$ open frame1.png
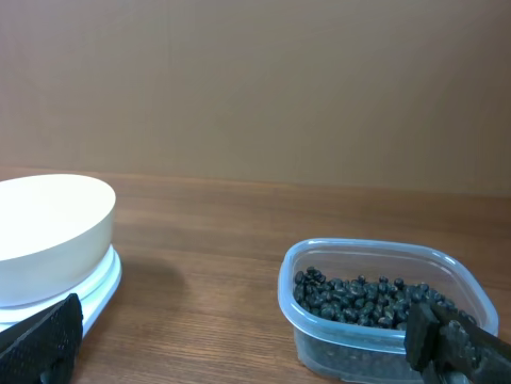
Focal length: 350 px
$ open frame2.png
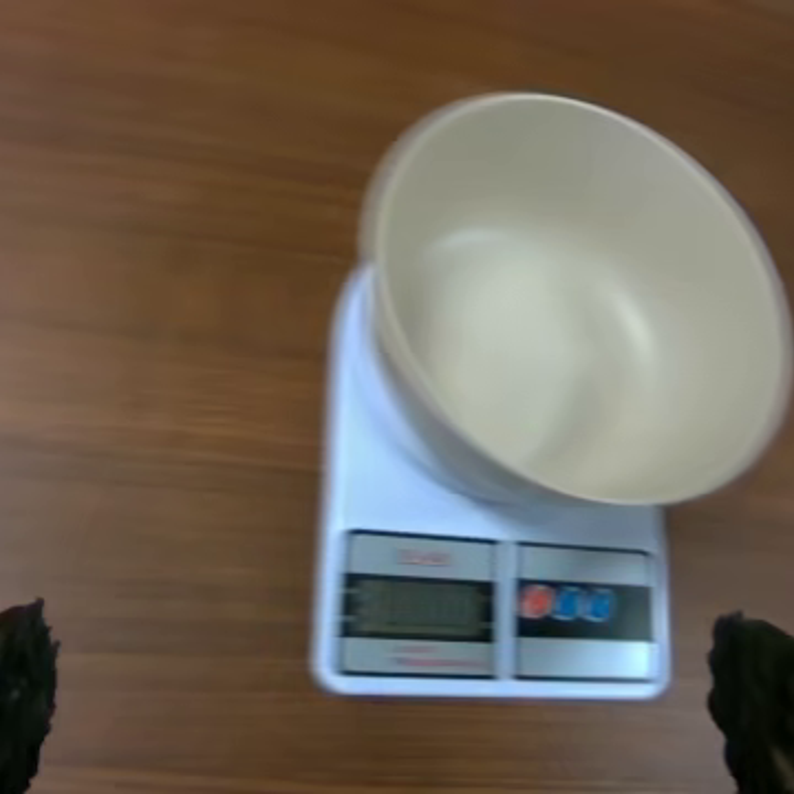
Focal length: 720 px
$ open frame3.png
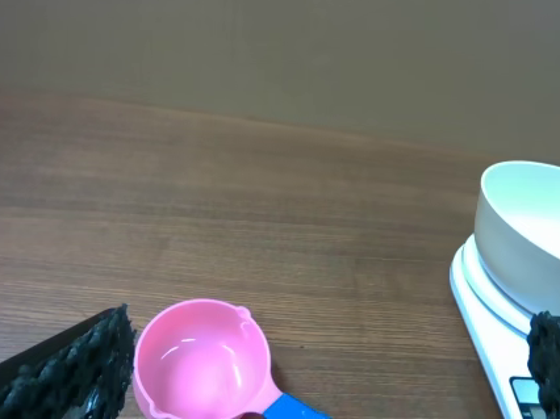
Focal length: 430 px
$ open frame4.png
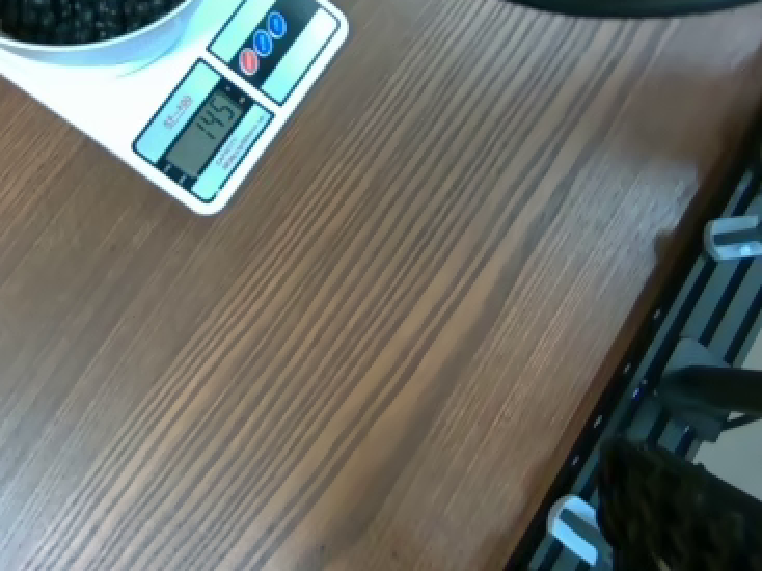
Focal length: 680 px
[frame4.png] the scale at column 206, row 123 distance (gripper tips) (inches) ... 12
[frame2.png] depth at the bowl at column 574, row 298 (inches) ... 13
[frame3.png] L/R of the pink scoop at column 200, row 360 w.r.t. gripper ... left
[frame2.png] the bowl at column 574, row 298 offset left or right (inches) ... right: 3
